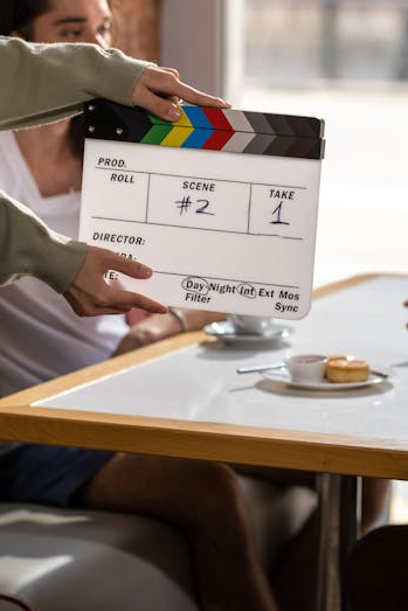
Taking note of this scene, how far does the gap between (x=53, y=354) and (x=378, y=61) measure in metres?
17.3

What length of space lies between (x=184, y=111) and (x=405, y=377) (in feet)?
2.78

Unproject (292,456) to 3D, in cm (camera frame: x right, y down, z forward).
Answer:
(12, 20, 301)

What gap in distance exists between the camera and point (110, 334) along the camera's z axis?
4373 mm

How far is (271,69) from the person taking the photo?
67.4ft

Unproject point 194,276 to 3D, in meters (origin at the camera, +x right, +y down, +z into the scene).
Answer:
(-0.01, -0.04, 3.04)

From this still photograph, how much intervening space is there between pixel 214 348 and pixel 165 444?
2.81 feet

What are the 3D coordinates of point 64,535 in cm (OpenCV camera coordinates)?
(-23, 38, 376)

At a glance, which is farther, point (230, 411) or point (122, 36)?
point (122, 36)

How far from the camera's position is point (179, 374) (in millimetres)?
3657

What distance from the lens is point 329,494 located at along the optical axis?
350cm

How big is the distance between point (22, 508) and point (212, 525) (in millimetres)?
356

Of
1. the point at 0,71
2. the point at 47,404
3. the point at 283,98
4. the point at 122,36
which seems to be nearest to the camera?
the point at 0,71

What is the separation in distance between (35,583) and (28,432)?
0.29m

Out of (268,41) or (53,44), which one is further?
(268,41)

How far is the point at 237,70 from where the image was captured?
6742 mm

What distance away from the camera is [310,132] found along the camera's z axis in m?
2.95

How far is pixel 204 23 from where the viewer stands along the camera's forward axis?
6.56 meters

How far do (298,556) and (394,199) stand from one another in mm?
9113

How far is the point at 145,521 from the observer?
390 cm

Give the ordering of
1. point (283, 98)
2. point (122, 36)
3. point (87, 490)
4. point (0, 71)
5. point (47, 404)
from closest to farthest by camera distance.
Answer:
point (0, 71)
point (47, 404)
point (87, 490)
point (122, 36)
point (283, 98)

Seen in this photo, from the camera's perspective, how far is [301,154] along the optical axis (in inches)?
117

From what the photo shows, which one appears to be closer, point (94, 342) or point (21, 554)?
point (21, 554)
